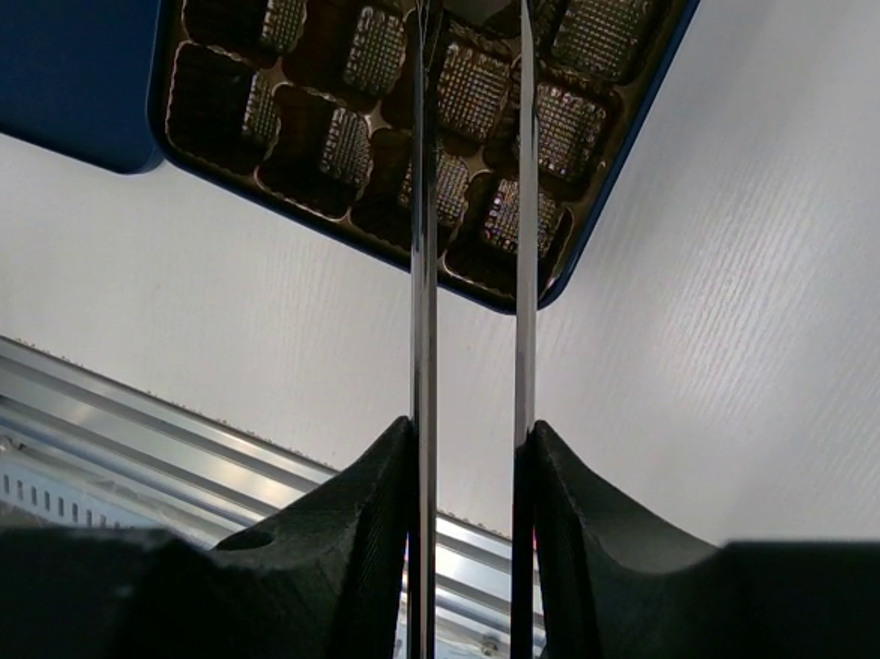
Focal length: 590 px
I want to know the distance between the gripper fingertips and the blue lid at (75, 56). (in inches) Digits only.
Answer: 12
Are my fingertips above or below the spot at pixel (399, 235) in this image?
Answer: below
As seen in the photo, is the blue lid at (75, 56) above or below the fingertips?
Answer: above
